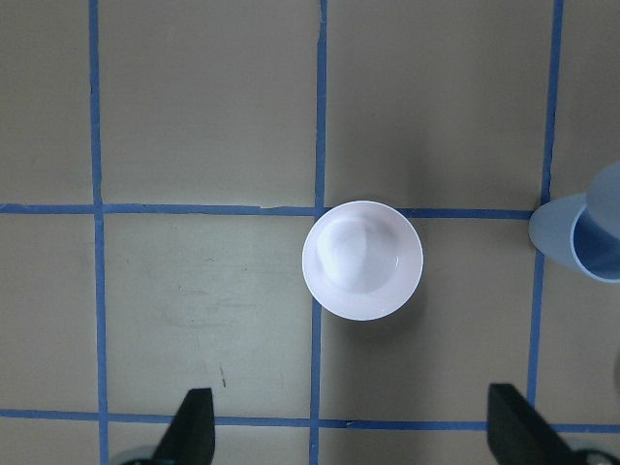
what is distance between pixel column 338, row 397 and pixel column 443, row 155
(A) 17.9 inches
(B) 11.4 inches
(B) 11.4 inches
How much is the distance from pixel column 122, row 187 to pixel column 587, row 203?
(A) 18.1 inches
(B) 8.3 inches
(A) 18.1 inches
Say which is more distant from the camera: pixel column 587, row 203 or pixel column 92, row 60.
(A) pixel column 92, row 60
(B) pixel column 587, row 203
(A) pixel column 92, row 60
